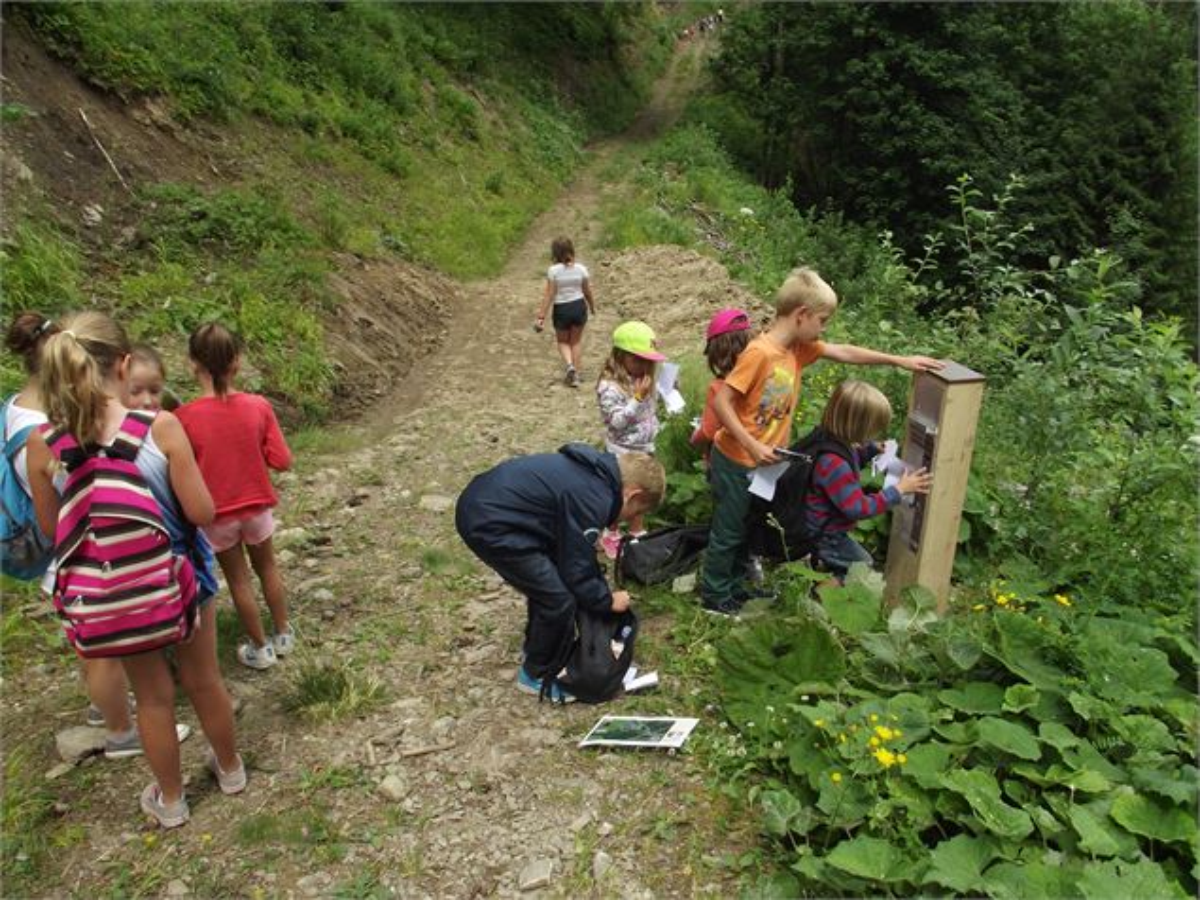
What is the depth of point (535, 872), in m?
3.068
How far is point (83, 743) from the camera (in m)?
3.682
